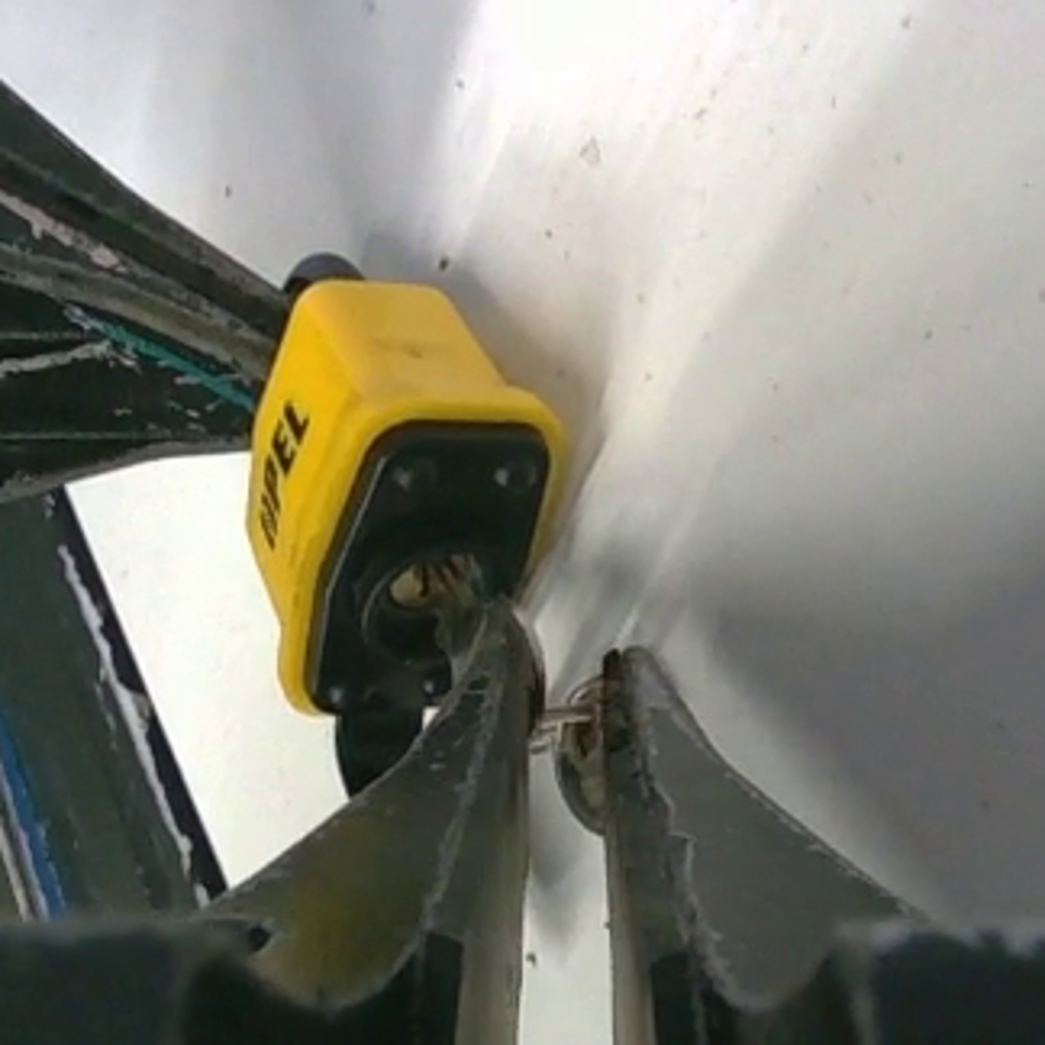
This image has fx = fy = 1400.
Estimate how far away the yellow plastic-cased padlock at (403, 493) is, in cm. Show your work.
Actual size ~ 5.2 cm
Edge pixels: (384, 705), (422, 287)
Apparent size = sqrt((422 - 384)**2 + (705 - 287)**2) = 420 px
Distance from the camera = focal length * actual size / apparent size = 1400 * 5.2 / 420 = 17.3 cm
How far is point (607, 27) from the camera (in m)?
0.170
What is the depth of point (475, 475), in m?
0.162
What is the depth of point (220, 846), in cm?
25.3
